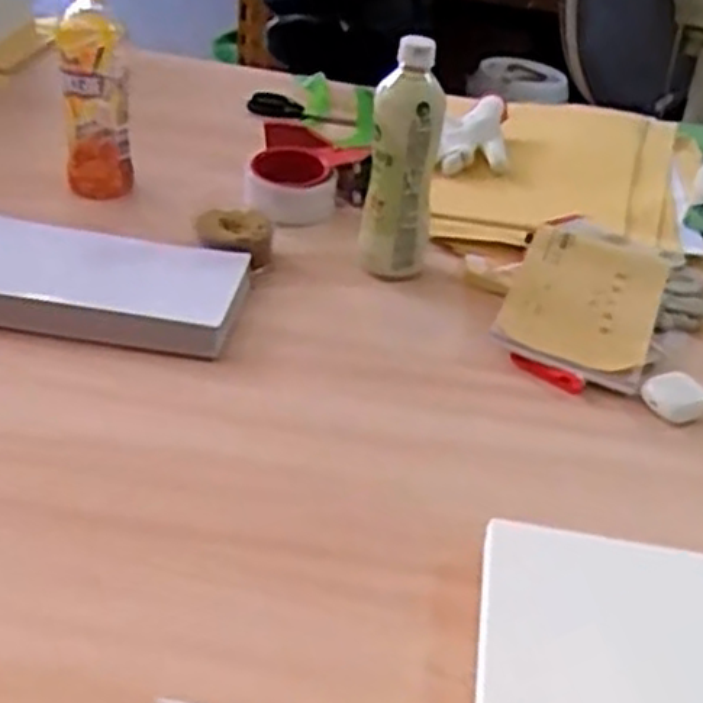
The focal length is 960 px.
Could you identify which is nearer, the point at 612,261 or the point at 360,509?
the point at 360,509

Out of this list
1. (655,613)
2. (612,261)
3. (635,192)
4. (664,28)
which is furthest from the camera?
(664,28)

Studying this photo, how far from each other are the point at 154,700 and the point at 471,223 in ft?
2.021

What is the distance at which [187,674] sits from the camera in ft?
1.739

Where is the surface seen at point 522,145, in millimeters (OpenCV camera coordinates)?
(209, -250, 1158)

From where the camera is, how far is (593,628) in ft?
1.834

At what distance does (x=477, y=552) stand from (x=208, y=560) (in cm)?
17.1

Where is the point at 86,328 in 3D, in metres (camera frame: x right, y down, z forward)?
(-0.210, -0.018, 0.784)

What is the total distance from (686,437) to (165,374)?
0.413 meters

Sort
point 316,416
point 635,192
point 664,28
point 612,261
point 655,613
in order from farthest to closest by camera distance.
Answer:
point 664,28 > point 635,192 > point 612,261 > point 316,416 > point 655,613

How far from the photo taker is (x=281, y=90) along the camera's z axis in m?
1.311

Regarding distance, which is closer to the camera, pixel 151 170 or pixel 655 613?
pixel 655 613

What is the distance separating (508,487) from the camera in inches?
26.32

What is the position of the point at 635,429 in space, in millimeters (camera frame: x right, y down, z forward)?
(226, 62, 745)

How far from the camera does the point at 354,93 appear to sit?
1343 mm

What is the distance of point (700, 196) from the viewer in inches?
39.16

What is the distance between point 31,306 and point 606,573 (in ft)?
1.624

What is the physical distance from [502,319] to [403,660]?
0.360m

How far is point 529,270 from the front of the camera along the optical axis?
0.875 m

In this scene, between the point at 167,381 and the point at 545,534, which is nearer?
the point at 545,534

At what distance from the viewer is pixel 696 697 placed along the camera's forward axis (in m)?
0.523

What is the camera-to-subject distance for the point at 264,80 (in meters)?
1.344

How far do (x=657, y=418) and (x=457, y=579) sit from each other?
25.5 centimetres
